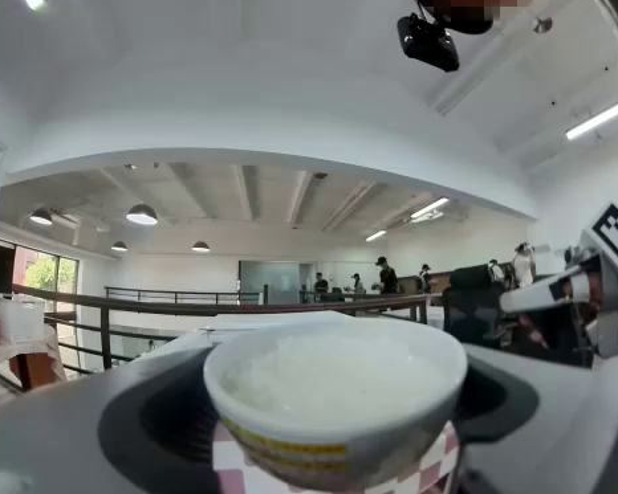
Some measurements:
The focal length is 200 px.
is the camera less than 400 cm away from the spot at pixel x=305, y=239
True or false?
false

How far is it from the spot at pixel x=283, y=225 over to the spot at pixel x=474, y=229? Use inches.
226.3 in

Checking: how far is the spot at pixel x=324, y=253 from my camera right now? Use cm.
661.9 cm

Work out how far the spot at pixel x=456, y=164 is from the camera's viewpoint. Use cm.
210.7 cm

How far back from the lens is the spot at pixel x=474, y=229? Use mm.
4457 mm

